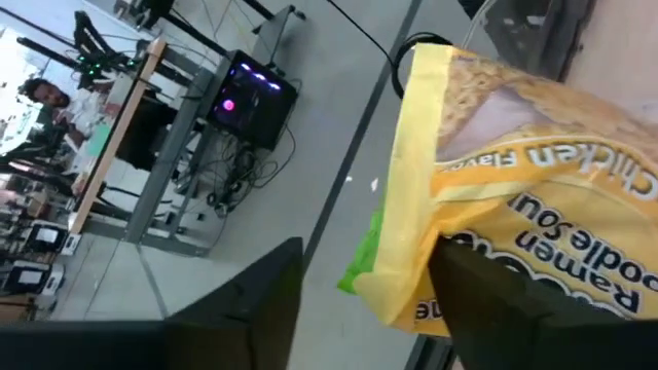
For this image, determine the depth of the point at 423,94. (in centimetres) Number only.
10.8

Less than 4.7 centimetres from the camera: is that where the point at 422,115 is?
no

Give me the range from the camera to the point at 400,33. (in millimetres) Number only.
1713

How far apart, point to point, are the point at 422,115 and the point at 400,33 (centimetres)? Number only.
181.7

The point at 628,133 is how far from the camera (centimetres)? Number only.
10.1

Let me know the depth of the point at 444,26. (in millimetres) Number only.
1504

